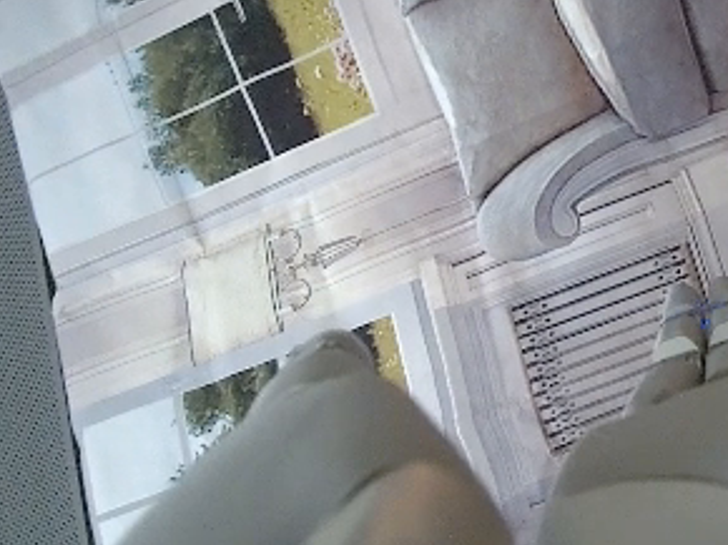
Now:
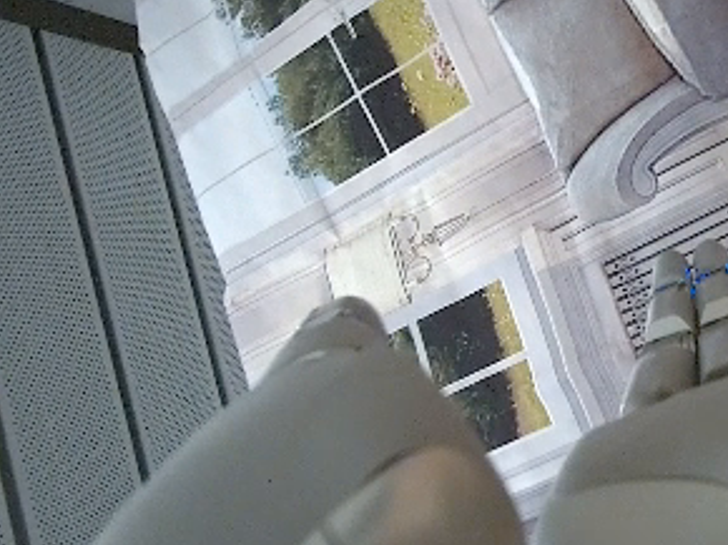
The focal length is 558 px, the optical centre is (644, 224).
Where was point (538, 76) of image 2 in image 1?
[456, 91]
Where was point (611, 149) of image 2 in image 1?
[531, 181]
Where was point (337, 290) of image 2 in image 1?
[195, 308]
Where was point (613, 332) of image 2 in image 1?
[516, 388]
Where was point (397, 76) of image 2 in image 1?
[291, 70]
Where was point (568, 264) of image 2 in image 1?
[471, 305]
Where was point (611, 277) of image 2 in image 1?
[518, 325]
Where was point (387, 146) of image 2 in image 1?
[272, 149]
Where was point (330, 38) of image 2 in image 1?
[213, 17]
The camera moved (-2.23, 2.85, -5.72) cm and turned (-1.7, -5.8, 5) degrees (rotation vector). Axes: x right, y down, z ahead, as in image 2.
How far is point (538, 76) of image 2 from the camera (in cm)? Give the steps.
Same point in image 1: (456, 91)
Lens distortion: small, but non-square pixels can throw off triangulation
Estimated depth ~ 63.6 cm
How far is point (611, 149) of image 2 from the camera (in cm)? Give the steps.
Same point in image 1: (531, 181)
Lens distortion: small
Corrected for the turn = (531, 181) rotated by (1.7, 5.8, -5) degrees = (585, 173)
Shift in x = 585 - 611 = -26 px
Pixels from centre = 585 - 644 = -59 px
Depth = (focal length * move right - pixels from centre * move ahead) / shift = (558 * (-2.23) - (-59) * (-5.72)) / (-26) = (-1244.34 - 337.48) / (-26) = -1581.82 / (-26) = 60.8 cm
